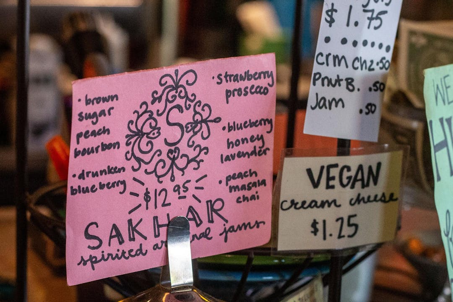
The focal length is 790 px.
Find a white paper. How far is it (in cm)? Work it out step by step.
Location: (339, 201)
Edges: (279, 217), (398, 184)
Apparent size = √((398 − 279)² + (217 − 184)²) = 123 px
Physical size ≈ 9.1 cm
Depth = focal length × physical size / apparent size = 790 × 9.1 / 123 = 58.4 cm
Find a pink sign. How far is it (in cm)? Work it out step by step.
Location: (169, 164)
Edges: (66, 251), (274, 74)
Apparent size = √((274 − 66)² + (251 − 74)²) = 273 px
Physical size ≈ 18.4 cm
Depth = focal length × physical size / apparent size = 790 × 18.4 / 273 = 53.2 cm
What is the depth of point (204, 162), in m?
0.540
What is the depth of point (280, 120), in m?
0.748
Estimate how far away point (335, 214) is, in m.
0.579
